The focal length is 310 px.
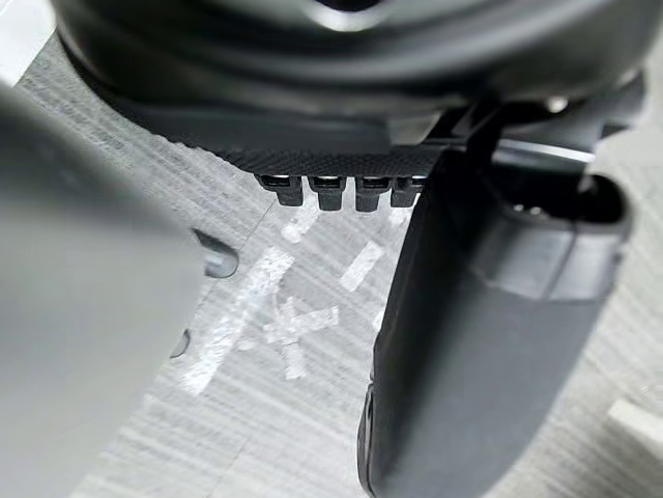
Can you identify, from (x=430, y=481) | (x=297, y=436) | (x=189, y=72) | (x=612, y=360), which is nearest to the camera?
(x=189, y=72)

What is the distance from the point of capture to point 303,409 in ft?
2.05

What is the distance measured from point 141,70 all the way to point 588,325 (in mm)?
79

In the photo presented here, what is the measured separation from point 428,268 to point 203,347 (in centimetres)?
59.5

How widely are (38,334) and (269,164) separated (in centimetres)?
11.5

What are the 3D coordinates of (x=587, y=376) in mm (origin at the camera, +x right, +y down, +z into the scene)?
(639, 300, 816)

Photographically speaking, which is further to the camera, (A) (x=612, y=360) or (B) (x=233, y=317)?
(A) (x=612, y=360)

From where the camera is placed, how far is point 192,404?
56.8 centimetres

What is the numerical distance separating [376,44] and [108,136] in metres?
0.58

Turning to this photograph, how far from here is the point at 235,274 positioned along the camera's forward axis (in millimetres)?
548

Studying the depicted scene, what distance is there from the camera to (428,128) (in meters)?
0.06

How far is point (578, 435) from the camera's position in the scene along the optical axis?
2.759 feet

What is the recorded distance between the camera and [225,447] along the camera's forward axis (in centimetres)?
59.5

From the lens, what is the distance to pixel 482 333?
4.7cm

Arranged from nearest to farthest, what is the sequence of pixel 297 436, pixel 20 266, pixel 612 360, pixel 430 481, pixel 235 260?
1. pixel 430 481
2. pixel 20 266
3. pixel 235 260
4. pixel 297 436
5. pixel 612 360

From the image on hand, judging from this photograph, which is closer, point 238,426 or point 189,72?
point 189,72

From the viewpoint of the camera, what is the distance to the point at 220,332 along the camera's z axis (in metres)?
0.56

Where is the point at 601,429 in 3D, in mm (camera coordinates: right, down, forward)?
(719, 470, 862)

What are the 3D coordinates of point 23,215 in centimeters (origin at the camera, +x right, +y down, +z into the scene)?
(-11.2, -1.6, 10.5)

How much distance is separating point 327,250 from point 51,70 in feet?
1.61

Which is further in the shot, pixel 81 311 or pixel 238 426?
pixel 238 426

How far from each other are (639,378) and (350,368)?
0.87 meters

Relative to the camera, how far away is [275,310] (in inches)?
22.69
